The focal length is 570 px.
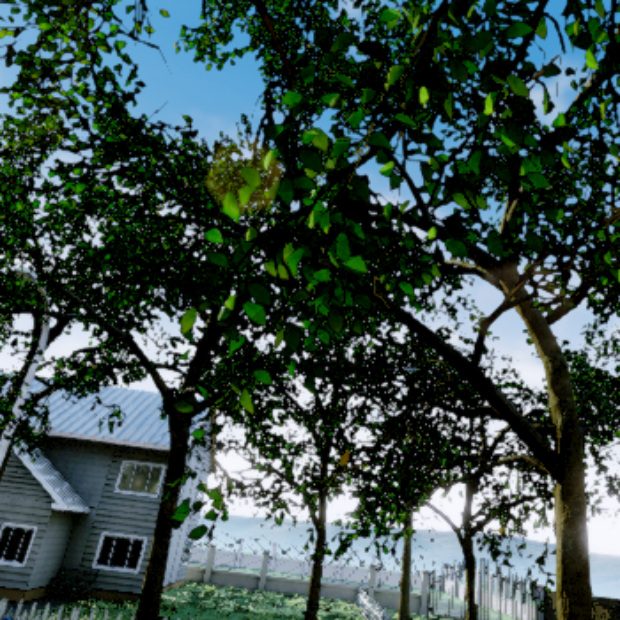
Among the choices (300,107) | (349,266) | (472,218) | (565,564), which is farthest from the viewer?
(472,218)

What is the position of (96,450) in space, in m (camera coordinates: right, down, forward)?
(-9.81, 6.28, 28.92)

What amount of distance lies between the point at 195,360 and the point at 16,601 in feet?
46.3

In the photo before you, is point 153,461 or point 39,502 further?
point 153,461

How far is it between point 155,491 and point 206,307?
2714 cm

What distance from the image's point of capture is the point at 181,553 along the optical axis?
111ft

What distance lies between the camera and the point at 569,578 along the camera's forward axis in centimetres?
604

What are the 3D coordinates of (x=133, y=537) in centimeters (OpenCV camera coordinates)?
(-760, 977, 2772)

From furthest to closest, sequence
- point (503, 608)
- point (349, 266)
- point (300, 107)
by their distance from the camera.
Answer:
1. point (503, 608)
2. point (349, 266)
3. point (300, 107)

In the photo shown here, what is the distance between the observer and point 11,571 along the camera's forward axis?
24526mm

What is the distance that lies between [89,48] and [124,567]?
26.9 m

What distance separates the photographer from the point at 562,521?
20.8 feet

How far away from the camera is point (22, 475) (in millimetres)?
25662

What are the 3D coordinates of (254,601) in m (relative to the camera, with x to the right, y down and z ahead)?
(-2.60, 14.57, 31.87)

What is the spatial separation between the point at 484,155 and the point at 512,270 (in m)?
5.41

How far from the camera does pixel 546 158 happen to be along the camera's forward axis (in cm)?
237

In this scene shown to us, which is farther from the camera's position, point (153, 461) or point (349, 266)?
point (153, 461)

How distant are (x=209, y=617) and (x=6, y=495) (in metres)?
9.65

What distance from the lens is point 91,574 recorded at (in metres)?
27.3

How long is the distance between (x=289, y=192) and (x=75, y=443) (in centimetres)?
2960

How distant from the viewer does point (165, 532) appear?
15.7 metres

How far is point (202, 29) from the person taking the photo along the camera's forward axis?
813 centimetres

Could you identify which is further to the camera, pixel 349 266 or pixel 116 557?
pixel 116 557
